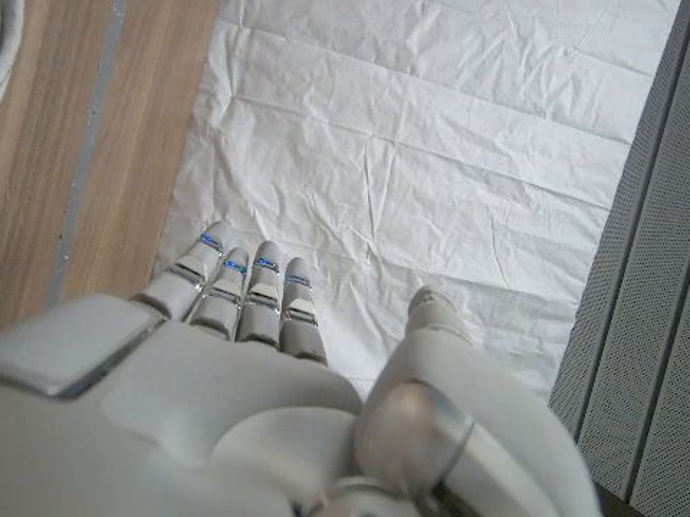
In this photo, does the surface at column 42, row 46 lie less than 330 mm from the point the shot was taken from?
Answer: yes
farther from camera: the surface at column 647, row 121 than the surface at column 68, row 111?
Answer: yes
What's the straight distance from the surface at column 68, row 111 over to the surface at column 42, row 46?
Answer: 46 mm
Estimate, in the real 3D scene, the distance from the surface at column 674, row 477 to the surface at column 33, row 142.
Answer: 1674 mm
